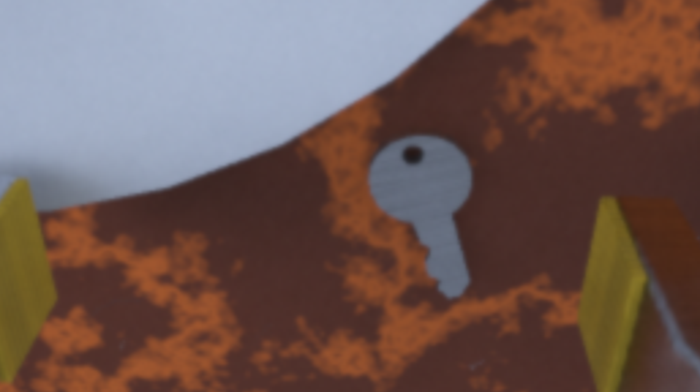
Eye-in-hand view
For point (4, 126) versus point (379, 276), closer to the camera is point (4, 126).
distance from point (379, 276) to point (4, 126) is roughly 3 inches
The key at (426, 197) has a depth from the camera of 6 inches.
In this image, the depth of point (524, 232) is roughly 6 inches.
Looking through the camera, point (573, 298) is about 6 inches away.
